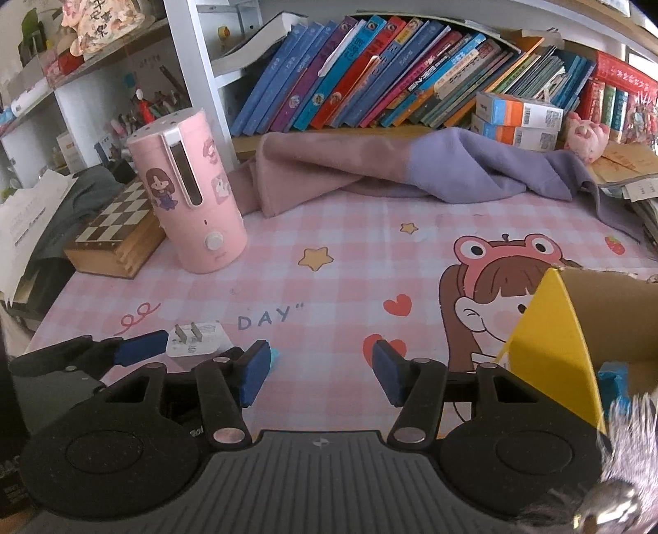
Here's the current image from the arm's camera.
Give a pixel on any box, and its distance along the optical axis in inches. (555, 349), 4.2 in
